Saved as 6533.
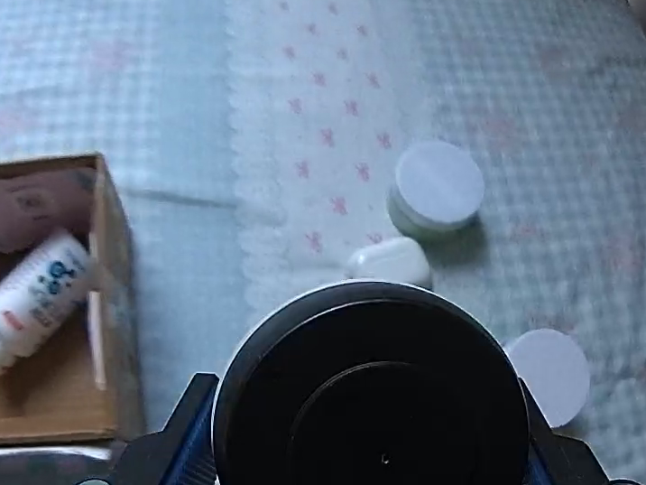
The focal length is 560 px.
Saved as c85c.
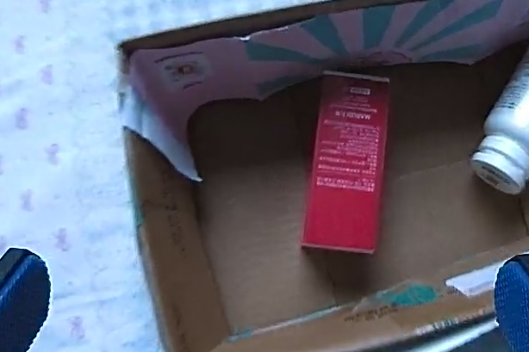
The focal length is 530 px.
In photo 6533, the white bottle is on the left.
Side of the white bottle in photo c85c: right.
